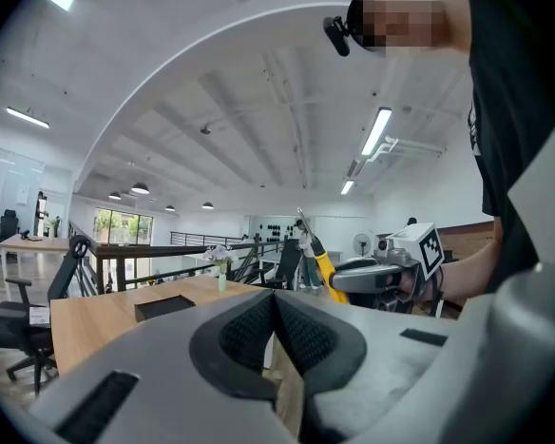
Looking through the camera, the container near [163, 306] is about 1.6 feet away.
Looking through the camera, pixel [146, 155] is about 10.7 feet away.
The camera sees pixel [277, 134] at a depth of 10.2 feet.
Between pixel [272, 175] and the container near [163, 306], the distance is 16.1 feet.
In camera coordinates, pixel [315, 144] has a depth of 10.6 feet.
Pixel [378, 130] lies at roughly 5.7 feet from the camera.
